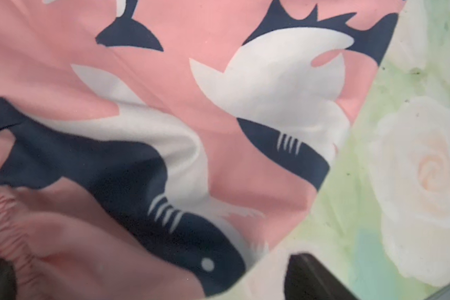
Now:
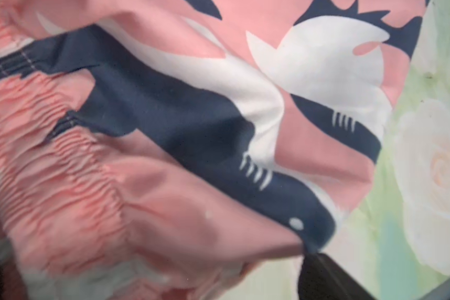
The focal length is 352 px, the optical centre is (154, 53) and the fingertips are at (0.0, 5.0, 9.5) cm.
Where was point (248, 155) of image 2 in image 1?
[162, 197]
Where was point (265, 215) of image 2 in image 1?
[167, 260]
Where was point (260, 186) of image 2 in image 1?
[169, 230]
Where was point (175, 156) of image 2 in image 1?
[99, 200]
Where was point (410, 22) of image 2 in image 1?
[381, 21]
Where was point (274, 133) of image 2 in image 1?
[200, 169]
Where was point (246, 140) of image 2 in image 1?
[159, 183]
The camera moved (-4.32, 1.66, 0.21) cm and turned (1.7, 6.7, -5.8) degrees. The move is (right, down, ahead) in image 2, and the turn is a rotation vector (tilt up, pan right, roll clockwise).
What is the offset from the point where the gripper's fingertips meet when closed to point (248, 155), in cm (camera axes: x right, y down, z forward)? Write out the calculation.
Same point in image 1: (162, 197)
Lens distortion: small
Corrected for the turn = (162, 197) rotated by (-1.7, -6.7, 5.8) degrees = (105, 208)
Shift in x = 105 - 248 = -143 px
Pixels from centre = 105 - 154 = -49 px
Depth = (focal length * move right - pixels from centre * move ahead) / shift = (352 * (-4.32) - (-49) * 0.21) / (-143) = (-1520.64 - (-10.29)) / (-143) = -1510.35 / (-143) = 10.6 cm
Right of the camera: about 2.8 cm
Down from the camera: about 2.9 cm
Offset = (right, down, depth) - fingertips = (2.8, 2.9, 10.6) - (0.0, 5.0, 9.5) = (2.8, -2.1, 1.1) cm
Between the fingers? no
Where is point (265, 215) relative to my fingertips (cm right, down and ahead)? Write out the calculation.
Same point in image 1: (167, 260)
Lens distortion: small
Corrected for the turn = (167, 260) rotated by (-1.7, -6.7, 5.8) degrees = (104, 274)
Shift in x = 104 - 265 = -161 px
Pixels from centre = 104 - 154 = -50 px
Depth = (focal length * move right - pixels from centre * move ahead) / shift = (352 * (-4.32) - (-50) * 0.21) / (-161) = (-1520.64 - (-10.5)) / (-161) = -1510.14 / (-161) = 9.4 cm
Right of the camera: about 3.0 cm
Down from the camera: about 4.0 cm
Offset = (right, down, depth) - fingertips = (3.0, 4.0, 9.4) - (0.0, 5.0, 9.5) = (3.0, -1.0, -0.1) cm
Between the fingers? maybe
